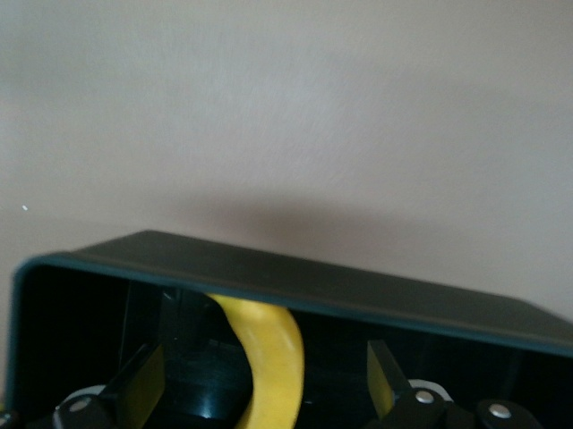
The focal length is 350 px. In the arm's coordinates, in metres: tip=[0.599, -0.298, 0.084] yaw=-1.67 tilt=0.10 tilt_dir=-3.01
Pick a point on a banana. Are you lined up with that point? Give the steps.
Banana: pixel (265, 328)
Going straight down, the gripper lands at: (272, 278)
Gap right in the picture ≈ -0.004 m
Gap up in the picture ≈ -0.021 m
Picture right, in the arm's axes = (cos(yaw), sin(yaw)) = (cos(-1.67), sin(-1.67)) = (-0.099, -0.995)
Picture up, in the arm's axes = (-sin(yaw), cos(yaw)) = (0.995, -0.099)
Move = gap right · picture right + gap up · picture up = -0.004 · (-0.099, -0.995) + (-0.021) · (0.995, -0.099) = (-0.020, 0.006) m
Goal = tip + move = (0.599, -0.298) + (-0.020, 0.006) = (0.579, -0.292) m
Distance to move = √((-0.020)² + 0.006²) = 0.021 m
Lined up (within 0.02 m)? 0.021 ≥ 0.02, so no
